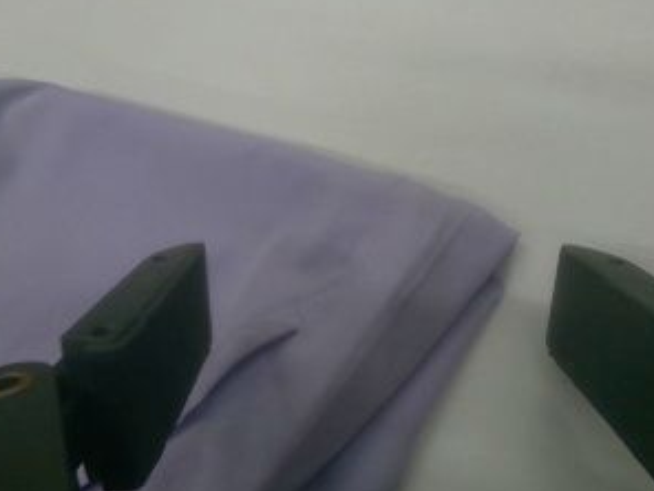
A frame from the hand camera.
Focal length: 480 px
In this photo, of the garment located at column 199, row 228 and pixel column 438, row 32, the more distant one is pixel column 438, row 32.
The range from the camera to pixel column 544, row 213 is 5 in.
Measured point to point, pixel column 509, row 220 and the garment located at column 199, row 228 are 3 in apart.
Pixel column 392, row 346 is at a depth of 4 in.
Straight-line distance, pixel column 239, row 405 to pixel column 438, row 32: 5 in.
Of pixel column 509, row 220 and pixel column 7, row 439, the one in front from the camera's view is pixel column 7, row 439.
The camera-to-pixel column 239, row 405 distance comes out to 4 in.
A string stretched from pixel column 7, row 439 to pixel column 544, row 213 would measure 5 in.
